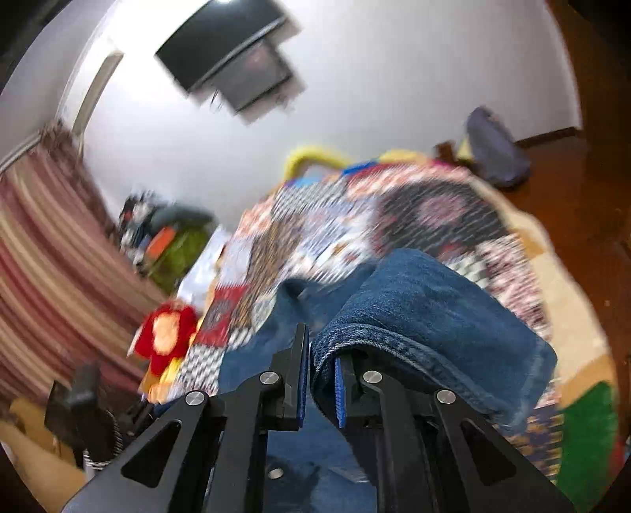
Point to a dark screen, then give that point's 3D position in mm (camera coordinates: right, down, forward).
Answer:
(237, 67), at (-443, -1083, 939)

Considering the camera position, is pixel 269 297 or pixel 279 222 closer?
pixel 269 297

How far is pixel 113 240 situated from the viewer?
63.23 inches

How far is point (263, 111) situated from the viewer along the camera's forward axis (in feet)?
3.945

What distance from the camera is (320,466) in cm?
22.3

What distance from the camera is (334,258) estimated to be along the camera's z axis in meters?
0.445

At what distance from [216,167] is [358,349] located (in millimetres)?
1717

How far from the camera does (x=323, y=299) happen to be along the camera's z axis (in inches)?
14.69

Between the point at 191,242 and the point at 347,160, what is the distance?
128.1 centimetres

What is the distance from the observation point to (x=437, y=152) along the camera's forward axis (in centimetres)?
71.0

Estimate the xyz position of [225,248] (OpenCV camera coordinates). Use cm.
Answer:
(-33.3, -6.4, 82.5)

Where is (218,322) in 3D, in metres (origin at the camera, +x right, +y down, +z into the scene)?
(-0.264, 0.149, 0.594)

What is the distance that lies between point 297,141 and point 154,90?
110.7cm

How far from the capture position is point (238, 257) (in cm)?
72.7

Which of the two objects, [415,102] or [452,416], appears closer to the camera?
[452,416]

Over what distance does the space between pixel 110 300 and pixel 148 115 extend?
1.409 meters

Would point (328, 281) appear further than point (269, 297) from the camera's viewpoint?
No

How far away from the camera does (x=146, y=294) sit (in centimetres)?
159.9
